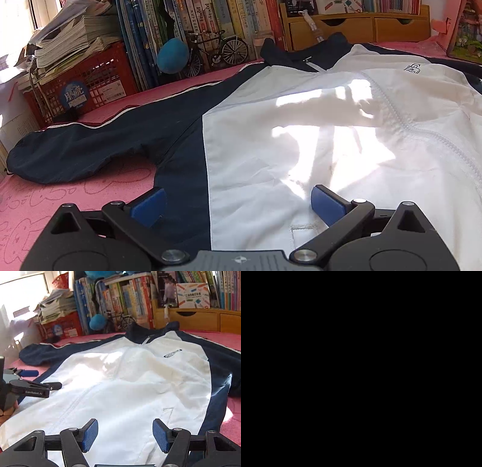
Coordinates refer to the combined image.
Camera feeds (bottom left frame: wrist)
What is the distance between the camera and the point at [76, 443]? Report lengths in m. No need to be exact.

Somewhere near 0.07 m.

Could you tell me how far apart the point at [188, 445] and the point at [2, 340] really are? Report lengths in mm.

~968 mm

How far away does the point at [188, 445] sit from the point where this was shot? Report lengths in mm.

The camera is 70 mm from the point at [188, 445].

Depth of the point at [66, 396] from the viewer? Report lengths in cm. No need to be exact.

Looks like 29 cm.

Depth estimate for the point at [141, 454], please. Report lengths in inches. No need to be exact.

Looks like 6 in.

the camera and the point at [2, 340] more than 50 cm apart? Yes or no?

Yes.

